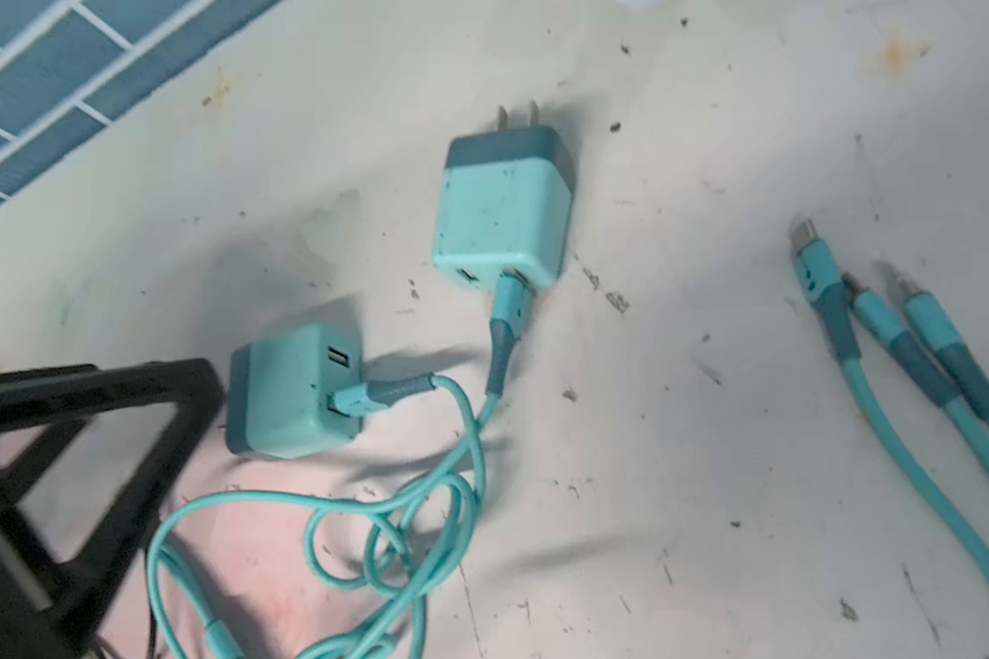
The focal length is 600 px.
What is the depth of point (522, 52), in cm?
24.1
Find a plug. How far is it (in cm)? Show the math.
Position in the image: (500, 233)
Opposite edges: (442, 189), (571, 205)
Size in pixels = sqrt((571 - 442)^2 + (205 - 189)^2) = 130 px
Actual size: about 4.4 cm
Depth = focal length * actual size / size in pixels = 600 * 4.4 / 130 = 20.3 cm
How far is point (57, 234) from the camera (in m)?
0.379
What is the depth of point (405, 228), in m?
0.246
